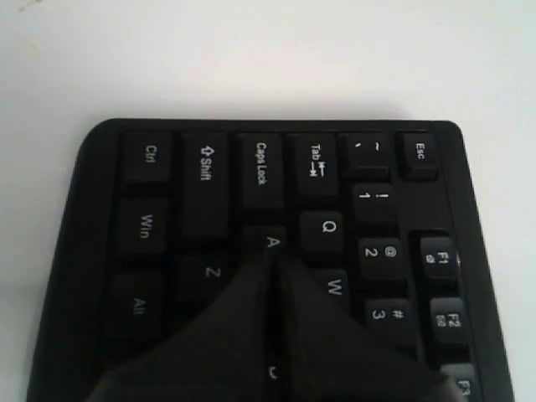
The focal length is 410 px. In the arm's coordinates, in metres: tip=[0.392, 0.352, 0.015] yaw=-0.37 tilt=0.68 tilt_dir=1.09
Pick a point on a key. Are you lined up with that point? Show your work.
Key: pixel (270, 239)
Going straight down, the gripper lands at: (263, 303)
Offset right in the image ≈ 0.000 m
Offset up in the image ≈ 0.019 m
Image right, in the arm's axes = (cos(yaw), sin(yaw)) = (cos(-0.37), sin(-0.37)) = (0.932, -0.362)
Image up, in the arm's axes = (-sin(yaw), cos(yaw)) = (0.362, 0.932)
Move = offset right * image right + offset up * image up = 0.000 * (0.932, -0.362) + 0.019 * (0.362, 0.932) = (0.007, 0.018) m
Target = tip + move = (0.392, 0.352) + (0.007, 0.018) = (0.399, 0.370) m
Length of the move = sqrt(0.007^2 + 0.018^2) = 0.019 m
Lined up (within 0.02 m)? 0.019 < 0.02, so yes
